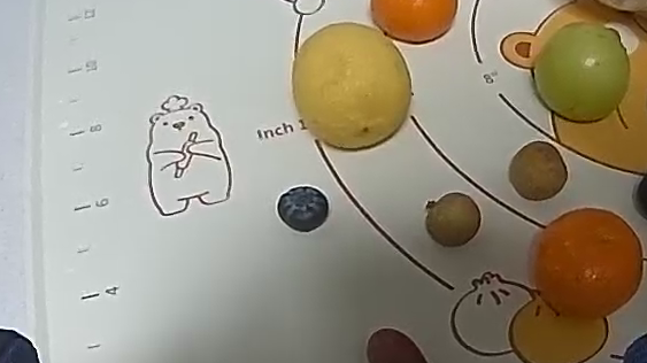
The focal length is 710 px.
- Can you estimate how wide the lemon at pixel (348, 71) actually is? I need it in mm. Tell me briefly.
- About 53mm across.
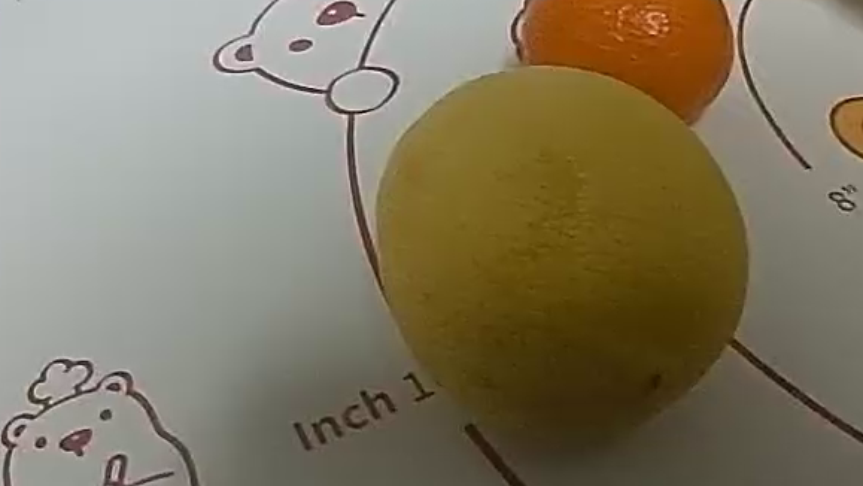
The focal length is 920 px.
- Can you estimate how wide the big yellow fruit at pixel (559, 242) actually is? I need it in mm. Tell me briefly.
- About 50mm across.
